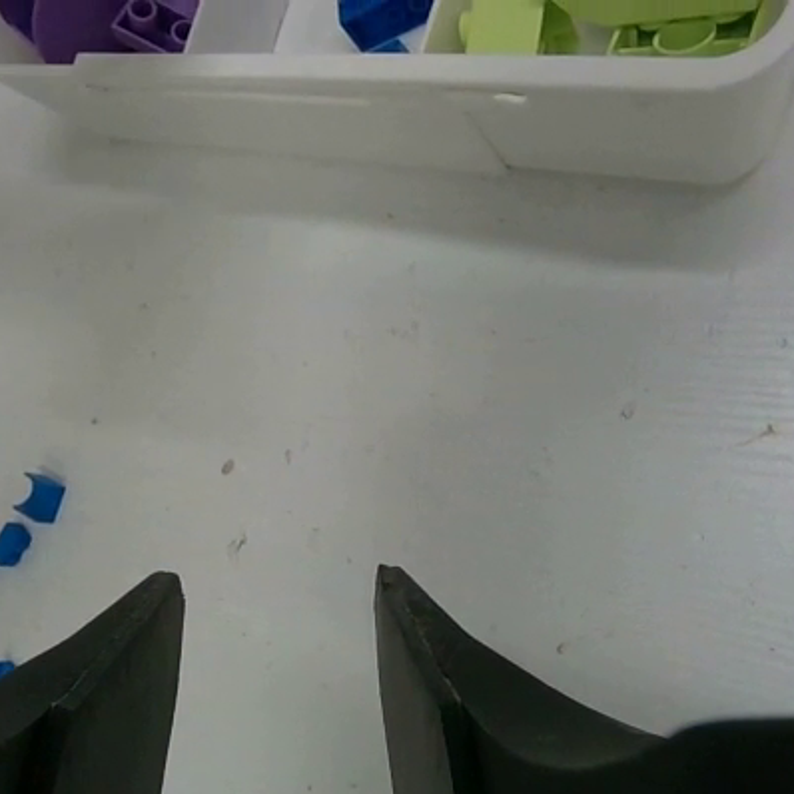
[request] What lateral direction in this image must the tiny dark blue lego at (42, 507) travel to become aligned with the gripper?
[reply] Right
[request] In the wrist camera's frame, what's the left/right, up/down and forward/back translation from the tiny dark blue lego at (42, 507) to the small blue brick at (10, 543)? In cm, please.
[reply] Left: 1.5 centimeters, down: 1.5 centimeters and forward: 0.5 centimeters
